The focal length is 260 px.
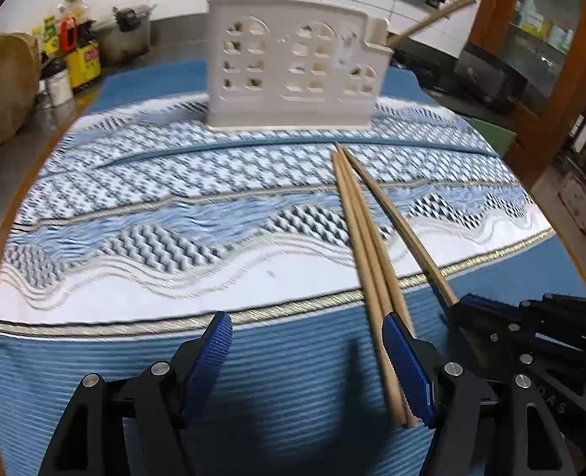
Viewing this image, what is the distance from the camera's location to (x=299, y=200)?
0.671 ft

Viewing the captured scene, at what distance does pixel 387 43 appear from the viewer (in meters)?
0.210

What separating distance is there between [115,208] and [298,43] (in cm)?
21.3

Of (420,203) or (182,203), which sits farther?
(420,203)

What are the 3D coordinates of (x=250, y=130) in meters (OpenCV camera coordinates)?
(-0.046, -0.112, 0.255)

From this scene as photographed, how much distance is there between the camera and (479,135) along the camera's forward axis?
356mm

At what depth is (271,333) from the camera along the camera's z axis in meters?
0.138

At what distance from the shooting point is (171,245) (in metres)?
0.165

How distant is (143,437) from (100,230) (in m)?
0.172

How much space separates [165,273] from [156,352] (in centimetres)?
5.1

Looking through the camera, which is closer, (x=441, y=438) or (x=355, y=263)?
(x=441, y=438)

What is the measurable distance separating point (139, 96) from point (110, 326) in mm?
359

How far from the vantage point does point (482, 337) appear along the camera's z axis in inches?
4.57

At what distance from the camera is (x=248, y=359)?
128 mm

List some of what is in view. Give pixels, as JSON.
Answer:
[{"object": "wooden cabinet", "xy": [551, 58]}]

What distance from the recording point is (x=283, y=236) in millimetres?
181

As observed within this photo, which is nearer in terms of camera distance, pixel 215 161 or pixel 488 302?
pixel 488 302

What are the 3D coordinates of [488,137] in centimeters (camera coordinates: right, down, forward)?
(77.2, -41.2, 77.3)
